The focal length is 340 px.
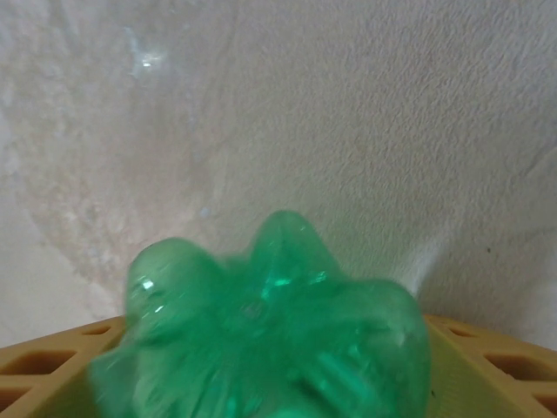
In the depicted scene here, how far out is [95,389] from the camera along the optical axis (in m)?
0.07

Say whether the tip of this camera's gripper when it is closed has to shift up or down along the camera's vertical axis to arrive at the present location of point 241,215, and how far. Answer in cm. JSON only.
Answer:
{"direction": "up", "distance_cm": 3.1}

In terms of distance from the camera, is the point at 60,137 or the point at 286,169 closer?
the point at 286,169

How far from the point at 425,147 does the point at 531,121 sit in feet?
0.07

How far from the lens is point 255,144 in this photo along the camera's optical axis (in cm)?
9.5

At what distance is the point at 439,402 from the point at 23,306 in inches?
9.20

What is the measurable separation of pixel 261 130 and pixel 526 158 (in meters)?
0.06

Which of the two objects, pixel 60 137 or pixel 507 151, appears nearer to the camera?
pixel 507 151

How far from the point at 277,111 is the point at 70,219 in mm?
112

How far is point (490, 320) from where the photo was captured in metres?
0.09

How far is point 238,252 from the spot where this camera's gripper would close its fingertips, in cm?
3.0

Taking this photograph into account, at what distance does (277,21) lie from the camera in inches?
3.12

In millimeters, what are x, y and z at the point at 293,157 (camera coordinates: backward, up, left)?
(-91, 13, -5)

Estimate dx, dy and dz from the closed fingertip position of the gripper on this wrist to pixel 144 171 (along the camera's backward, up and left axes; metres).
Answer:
(-0.023, 0.046, 0.046)

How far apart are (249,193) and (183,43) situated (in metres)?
0.04

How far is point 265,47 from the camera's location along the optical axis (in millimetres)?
83

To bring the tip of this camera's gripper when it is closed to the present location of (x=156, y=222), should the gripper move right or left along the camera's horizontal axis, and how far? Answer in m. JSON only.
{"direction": "left", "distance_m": 0.045}

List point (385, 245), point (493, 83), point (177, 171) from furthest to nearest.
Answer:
point (177, 171) → point (385, 245) → point (493, 83)

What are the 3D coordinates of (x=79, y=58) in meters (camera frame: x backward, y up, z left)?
(-0.109, 0.048, 0.063)

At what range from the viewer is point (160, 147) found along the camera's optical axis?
0.11 meters

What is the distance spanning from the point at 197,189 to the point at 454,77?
0.08m

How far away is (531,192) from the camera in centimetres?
7.1

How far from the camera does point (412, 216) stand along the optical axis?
0.08m

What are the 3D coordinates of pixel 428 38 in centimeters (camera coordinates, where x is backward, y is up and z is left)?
(-6.8, 3.4, -3.1)

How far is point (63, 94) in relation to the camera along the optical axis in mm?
119

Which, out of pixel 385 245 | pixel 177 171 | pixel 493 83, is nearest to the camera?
pixel 493 83
